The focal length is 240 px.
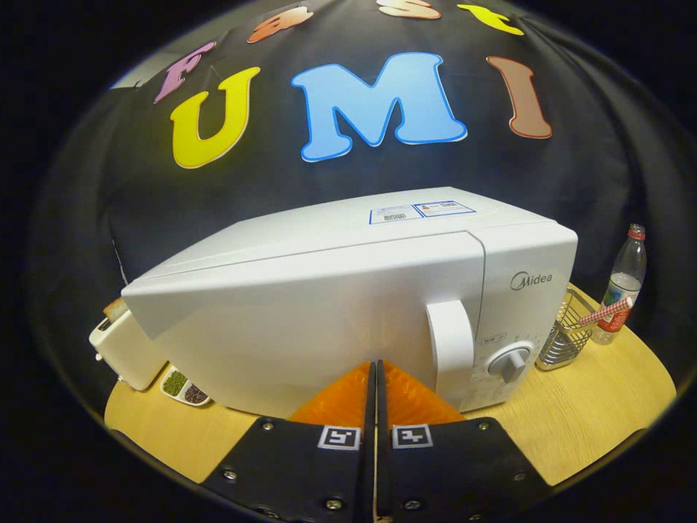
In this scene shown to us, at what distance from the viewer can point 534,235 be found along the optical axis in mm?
102

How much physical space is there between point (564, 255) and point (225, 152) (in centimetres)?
65.4

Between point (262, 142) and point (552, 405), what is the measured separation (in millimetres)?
752

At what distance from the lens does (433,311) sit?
115 mm

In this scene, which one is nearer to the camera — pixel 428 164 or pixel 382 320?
pixel 382 320

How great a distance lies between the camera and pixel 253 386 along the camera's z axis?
0.598 feet

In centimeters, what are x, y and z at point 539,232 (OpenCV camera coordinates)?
(10.9, -2.1, 10.4)

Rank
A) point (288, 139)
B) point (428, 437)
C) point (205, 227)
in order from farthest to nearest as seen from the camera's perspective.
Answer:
point (205, 227)
point (288, 139)
point (428, 437)

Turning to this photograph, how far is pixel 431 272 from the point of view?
110 mm

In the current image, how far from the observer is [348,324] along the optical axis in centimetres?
12.9

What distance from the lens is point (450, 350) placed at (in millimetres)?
102

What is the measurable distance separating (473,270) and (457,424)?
0.084 m

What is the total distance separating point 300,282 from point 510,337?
0.467 feet

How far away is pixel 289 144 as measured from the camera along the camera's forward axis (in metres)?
0.456

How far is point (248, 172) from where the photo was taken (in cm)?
49.2

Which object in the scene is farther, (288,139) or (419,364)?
(288,139)

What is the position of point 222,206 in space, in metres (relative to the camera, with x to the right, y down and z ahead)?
(-0.324, -0.160, 0.532)
